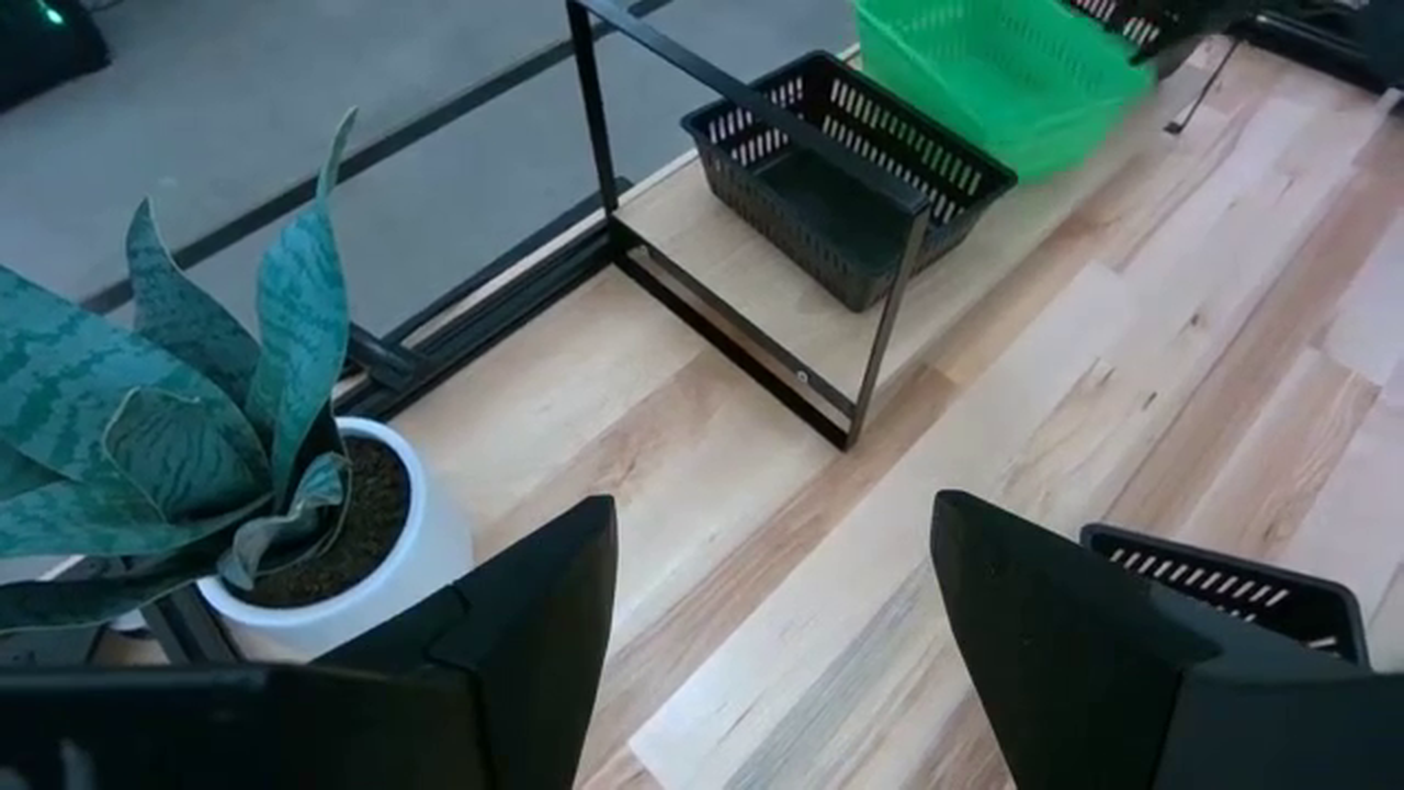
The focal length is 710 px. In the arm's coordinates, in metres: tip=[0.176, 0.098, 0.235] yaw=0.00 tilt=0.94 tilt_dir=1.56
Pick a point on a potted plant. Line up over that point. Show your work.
Potted plant: pixel (187, 468)
Going straight down, the gripper lands at: (722, 755)
Gap right in the image ≈ -0.174 m
Gap up in the image ≈ 0.061 m
Image right, in the arm's axes = (cos(yaw), sin(yaw)) = (cos(0.00), sin(0.00)) = (1.000, 0.000)
Image up, in the arm's axes = (-sin(yaw), cos(yaw)) = (0.000, 1.000)
Move = gap right × image right + gap up × image up = -0.174 × (1.000, 0.000) + 0.061 × (0.000, 1.000) = (-0.174, 0.061) m
Goal = tip + move = (0.176, 0.098) + (-0.174, 0.061) = (0.002, 0.159) m
Distance to move = √((-0.174)² + 0.061²) = 0.184 m
Lined up to begin with (within 0.02 m)? 0.184 ≥ 0.02, so no
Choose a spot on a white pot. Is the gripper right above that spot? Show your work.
White pot: pixel (290, 635)
Going straight down, the gripper lands at: (722, 755)
Gap right in the image ≈ -0.179 m
Gap up in the image ≈ 0.035 m
Image right, in the arm's axes = (cos(yaw), sin(yaw)) = (cos(0.00), sin(0.00)) = (1.000, 0.000)
Image up, in the arm's axes = (-sin(yaw), cos(yaw)) = (0.000, 1.000)
Move = gap right × image right + gap up × image up = -0.179 × (1.000, 0.000) + 0.035 × (0.000, 1.000) = (-0.179, 0.035) m
Goal = tip + move = (0.176, 0.098) + (-0.179, 0.035) = (-0.003, 0.133) m
Distance to move = √((-0.179)² + 0.035²) = 0.182 m
Lined up (within 0.02 m)? 0.182 ≥ 0.02, so no
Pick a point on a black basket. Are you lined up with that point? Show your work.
Black basket: pixel (1304, 606)
Going straight down, the gripper lands at: (722, 755)
Gap right in the image ≈ 0.257 m
Gap up in the image ≈ 0.053 m
Image right, in the arm's axes = (cos(yaw), sin(yaw)) = (cos(0.00), sin(0.00)) = (1.000, 0.000)
Image up, in the arm's axes = (-sin(yaw), cos(yaw)) = (0.000, 1.000)
Move = gap right × image right + gap up × image up = 0.257 × (1.000, 0.000) + 0.053 × (0.000, 1.000) = (0.257, 0.053) m
Goal = tip + move = (0.176, 0.098) + (0.257, 0.053) = (0.433, 0.151) m
Distance to move = √(0.257² + 0.053²) = 0.262 m
Lined up (within 0.02 m)? 0.262 ≥ 0.02, so no
